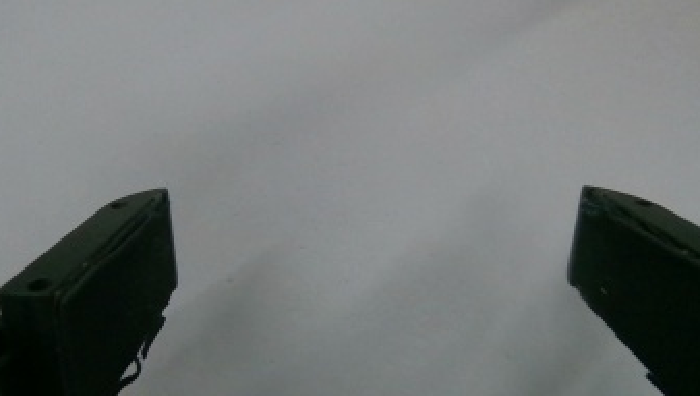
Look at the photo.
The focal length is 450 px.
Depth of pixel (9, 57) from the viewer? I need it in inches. The camera is 7 inches from pixel (9, 57).
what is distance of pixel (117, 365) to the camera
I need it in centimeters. 7 centimeters from the camera.
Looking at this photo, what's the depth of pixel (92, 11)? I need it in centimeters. Roughly 18 centimeters from the viewpoint.
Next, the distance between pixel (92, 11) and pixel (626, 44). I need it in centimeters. Just about 21 centimeters.
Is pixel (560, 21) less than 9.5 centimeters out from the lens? Nope.
